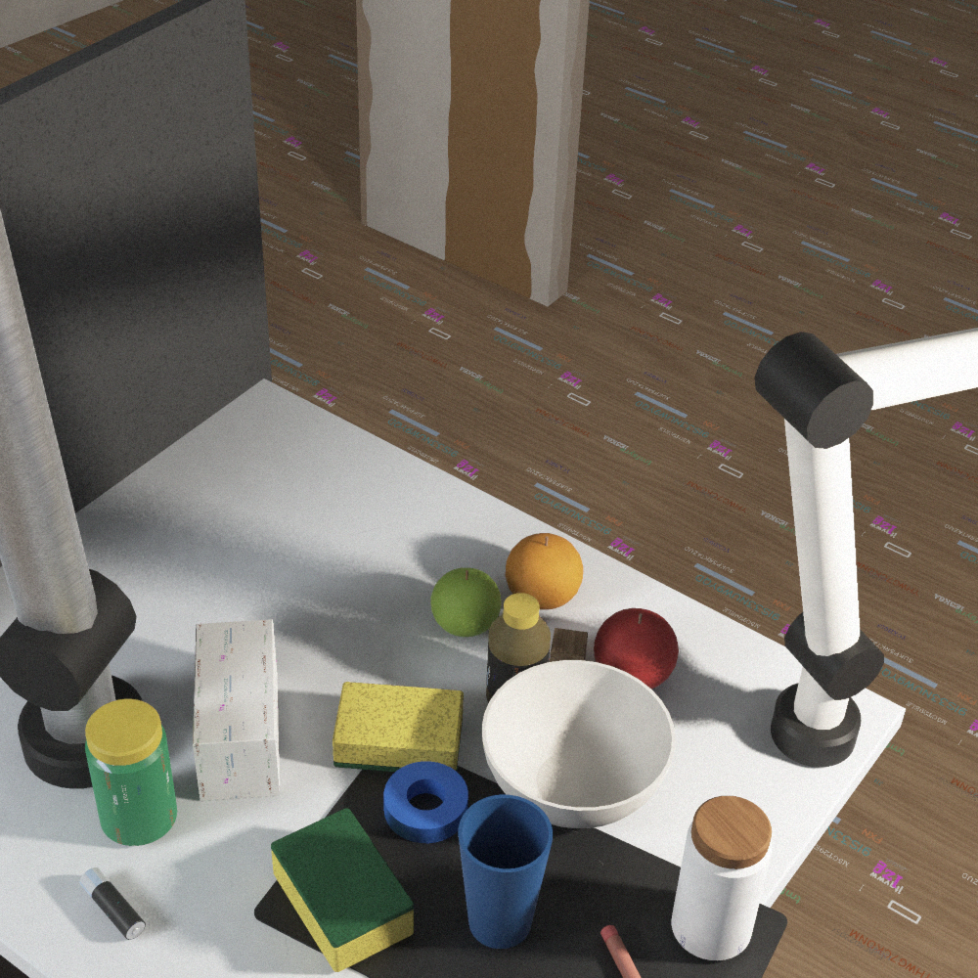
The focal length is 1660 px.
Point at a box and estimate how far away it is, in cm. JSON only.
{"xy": [236, 710], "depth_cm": 135.5}
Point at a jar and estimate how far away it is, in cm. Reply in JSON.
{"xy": [722, 877], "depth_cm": 120.0}
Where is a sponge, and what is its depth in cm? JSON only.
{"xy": [396, 727], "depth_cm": 139.3}
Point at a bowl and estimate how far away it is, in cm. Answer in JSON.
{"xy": [578, 741], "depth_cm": 142.4}
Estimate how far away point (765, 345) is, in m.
3.085
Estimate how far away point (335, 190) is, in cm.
343.8
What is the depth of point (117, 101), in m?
1.439
